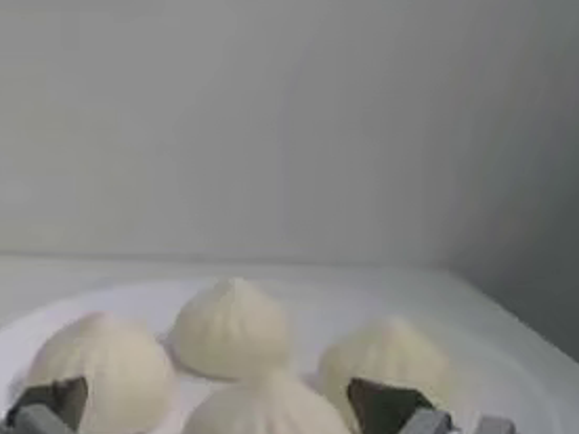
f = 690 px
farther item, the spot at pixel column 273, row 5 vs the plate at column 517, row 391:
The spot at pixel column 273, row 5.
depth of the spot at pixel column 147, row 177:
624 mm.
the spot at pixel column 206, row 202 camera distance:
641 mm.
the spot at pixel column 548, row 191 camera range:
685 mm.
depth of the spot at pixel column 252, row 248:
663 mm.
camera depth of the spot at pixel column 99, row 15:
588 mm.
